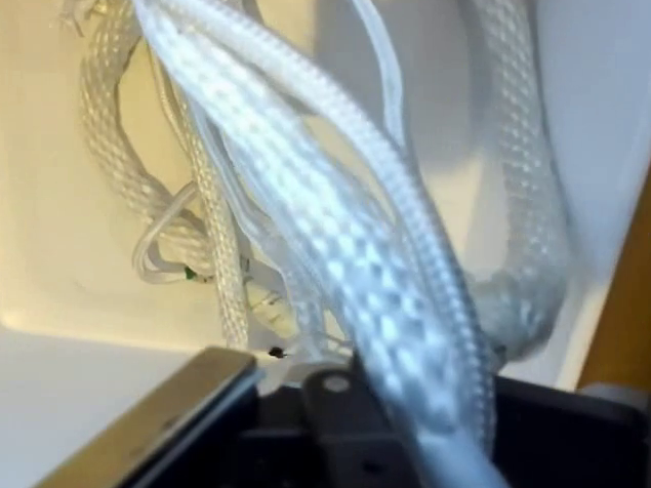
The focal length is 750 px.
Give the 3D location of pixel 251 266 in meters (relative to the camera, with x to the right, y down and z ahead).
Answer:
(-0.038, 0.011, 0.378)

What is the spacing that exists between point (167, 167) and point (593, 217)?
0.724 ft

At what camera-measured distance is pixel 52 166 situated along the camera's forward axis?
38.1 centimetres

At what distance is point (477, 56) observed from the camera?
339 millimetres

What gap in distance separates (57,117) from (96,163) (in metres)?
0.029

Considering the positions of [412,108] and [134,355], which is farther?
[134,355]

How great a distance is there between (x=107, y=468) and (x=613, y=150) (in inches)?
6.46

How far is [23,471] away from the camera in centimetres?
34.3

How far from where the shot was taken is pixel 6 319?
420mm

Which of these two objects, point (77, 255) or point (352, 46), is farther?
point (77, 255)

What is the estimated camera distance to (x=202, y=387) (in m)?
0.125

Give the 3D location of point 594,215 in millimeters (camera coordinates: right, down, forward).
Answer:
(74, -8, 219)

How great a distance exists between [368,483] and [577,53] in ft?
0.633

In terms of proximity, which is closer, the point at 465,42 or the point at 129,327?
the point at 465,42

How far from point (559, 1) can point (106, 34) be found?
0.644 ft

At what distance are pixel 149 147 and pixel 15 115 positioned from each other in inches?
2.79

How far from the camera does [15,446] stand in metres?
0.354

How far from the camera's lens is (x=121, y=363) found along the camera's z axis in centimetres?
41.0

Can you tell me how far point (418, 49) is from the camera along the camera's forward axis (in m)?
0.341

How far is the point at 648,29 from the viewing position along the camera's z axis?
7.85 inches

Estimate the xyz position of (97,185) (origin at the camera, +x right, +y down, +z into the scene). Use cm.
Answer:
(-11.9, -3.1, 38.4)
